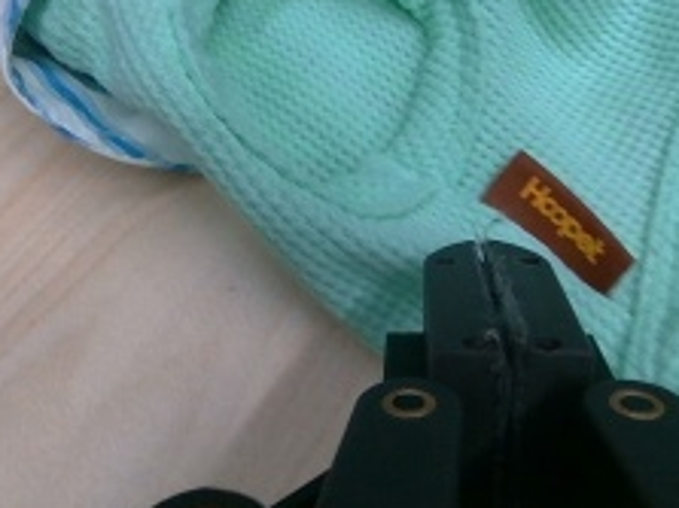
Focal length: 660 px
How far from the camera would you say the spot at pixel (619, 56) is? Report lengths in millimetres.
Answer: 130 mm
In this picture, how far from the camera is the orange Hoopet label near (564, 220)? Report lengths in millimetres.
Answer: 111 mm
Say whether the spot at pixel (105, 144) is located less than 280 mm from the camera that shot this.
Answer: Yep
